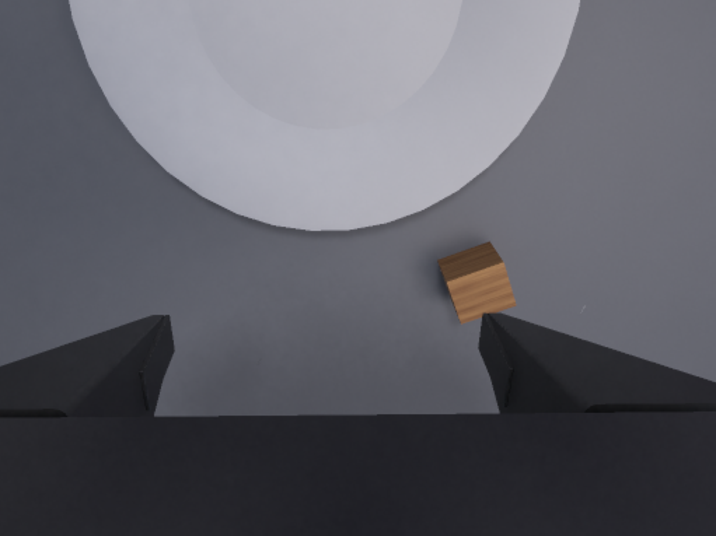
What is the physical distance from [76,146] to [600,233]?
220mm

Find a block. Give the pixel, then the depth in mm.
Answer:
(477, 281), 243 mm

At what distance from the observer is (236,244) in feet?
0.830

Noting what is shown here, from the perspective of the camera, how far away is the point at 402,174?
23.1 centimetres

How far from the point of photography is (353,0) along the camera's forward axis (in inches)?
8.37

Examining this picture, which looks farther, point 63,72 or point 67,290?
point 67,290

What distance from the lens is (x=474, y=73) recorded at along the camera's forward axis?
0.220 meters

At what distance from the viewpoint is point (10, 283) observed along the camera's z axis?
0.836ft

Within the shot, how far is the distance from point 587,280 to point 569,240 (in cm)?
2.3

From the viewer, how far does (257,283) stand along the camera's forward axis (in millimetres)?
262

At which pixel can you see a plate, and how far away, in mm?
(324, 66), 221 mm

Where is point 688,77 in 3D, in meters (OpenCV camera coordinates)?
(0.126, -0.073, 0.235)

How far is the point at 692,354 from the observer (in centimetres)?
29.1

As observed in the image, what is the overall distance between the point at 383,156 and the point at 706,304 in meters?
0.169

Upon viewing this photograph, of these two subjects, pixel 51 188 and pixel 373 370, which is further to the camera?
pixel 373 370

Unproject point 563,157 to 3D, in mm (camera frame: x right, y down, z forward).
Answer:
(83, -45, 246)

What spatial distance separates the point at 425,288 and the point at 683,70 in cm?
13.1

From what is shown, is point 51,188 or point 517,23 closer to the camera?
point 517,23

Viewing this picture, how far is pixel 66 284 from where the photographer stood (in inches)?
10.10
